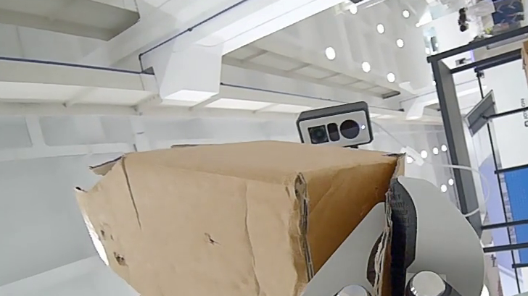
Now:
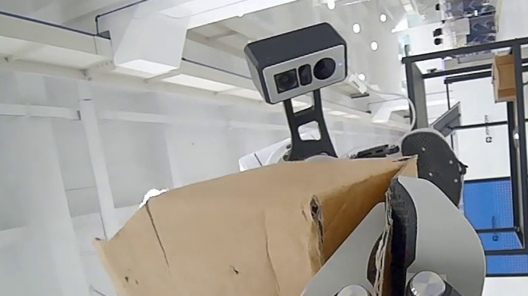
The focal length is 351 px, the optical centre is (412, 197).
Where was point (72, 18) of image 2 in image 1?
[118, 59]
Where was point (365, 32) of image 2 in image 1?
[390, 31]
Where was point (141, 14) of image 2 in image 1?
[178, 47]
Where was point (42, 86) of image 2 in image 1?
[101, 125]
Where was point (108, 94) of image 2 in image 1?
[160, 125]
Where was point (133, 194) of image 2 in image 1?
hidden
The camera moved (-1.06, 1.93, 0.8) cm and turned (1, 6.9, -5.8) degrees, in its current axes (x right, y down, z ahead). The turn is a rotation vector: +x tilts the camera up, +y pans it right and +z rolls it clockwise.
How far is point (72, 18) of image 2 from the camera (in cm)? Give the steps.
Same point in image 1: (118, 59)
Lens distortion: too large to triangulate
Depth by eye ≈ 278.0 cm
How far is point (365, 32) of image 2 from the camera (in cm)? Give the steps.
Same point in image 1: (390, 31)
Lens distortion: small
With the camera's turn undone = (390, 31) rotated by (-1, -6.9, 5.8) degrees = (364, 33)
Parallax in x = 364 - 365 = -1 px, too small to triangulate
Depth by eye ≈ 536.5 cm
